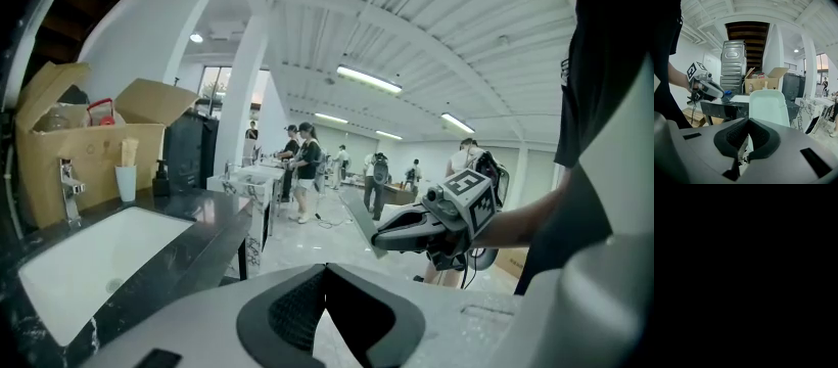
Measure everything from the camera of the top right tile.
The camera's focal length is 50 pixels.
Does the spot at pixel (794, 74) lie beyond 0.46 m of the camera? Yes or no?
yes

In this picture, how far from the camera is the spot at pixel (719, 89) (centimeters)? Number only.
22.1

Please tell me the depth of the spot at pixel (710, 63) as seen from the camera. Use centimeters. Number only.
234.9

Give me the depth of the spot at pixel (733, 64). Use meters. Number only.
1.047

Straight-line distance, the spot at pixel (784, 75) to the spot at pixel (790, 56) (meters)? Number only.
5.193

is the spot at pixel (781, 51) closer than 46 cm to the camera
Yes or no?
no

